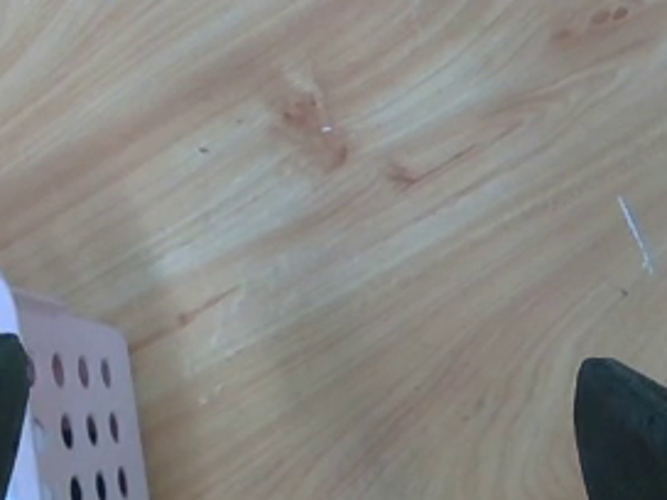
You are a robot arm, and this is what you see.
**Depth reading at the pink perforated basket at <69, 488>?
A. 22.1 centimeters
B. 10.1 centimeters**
A

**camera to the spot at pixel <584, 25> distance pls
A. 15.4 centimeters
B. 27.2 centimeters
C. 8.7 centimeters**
B

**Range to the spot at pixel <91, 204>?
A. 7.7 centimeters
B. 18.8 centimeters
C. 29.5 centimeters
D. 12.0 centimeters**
C

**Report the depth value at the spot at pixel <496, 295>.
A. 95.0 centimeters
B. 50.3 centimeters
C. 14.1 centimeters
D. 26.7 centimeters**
D

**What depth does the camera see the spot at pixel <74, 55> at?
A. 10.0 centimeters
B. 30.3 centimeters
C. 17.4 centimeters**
B

